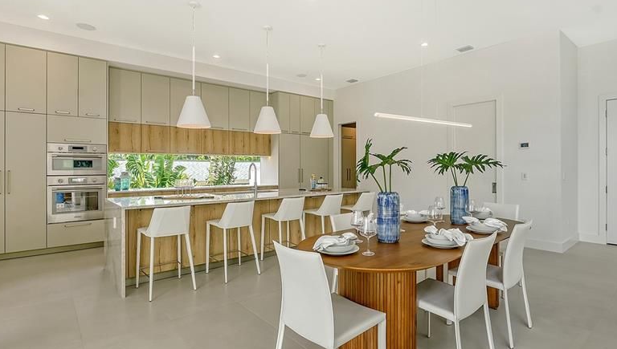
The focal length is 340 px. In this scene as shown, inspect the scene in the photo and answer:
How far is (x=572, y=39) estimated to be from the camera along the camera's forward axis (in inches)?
185

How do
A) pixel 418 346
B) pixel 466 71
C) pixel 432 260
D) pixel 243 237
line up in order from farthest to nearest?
pixel 466 71
pixel 243 237
pixel 418 346
pixel 432 260

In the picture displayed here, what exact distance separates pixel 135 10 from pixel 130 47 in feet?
4.74

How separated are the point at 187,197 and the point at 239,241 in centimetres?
82

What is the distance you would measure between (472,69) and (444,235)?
4092 mm

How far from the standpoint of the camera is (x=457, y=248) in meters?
2.17

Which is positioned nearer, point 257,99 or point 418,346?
point 418,346

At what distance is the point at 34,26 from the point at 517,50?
6.65m

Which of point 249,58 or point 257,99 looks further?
point 257,99

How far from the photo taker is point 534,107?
4.60 meters

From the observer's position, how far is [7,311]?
302 centimetres

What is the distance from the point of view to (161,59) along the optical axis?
18.3ft

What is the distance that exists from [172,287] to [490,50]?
541cm

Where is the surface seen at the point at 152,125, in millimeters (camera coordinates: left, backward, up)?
(2651, -5872, 847)

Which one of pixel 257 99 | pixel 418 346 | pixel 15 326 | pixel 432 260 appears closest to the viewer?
pixel 432 260

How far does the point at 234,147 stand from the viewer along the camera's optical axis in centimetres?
682

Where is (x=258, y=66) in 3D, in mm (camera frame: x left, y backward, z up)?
(911, -6194, 1990)

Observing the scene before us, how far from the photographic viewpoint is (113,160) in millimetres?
5888

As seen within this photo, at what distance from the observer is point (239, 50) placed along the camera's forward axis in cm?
529

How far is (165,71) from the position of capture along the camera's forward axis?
566 centimetres

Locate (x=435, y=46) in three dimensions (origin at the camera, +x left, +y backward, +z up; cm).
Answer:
(-198, -506, 198)

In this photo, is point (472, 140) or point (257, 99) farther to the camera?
point (257, 99)

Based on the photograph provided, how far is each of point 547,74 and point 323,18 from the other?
318cm
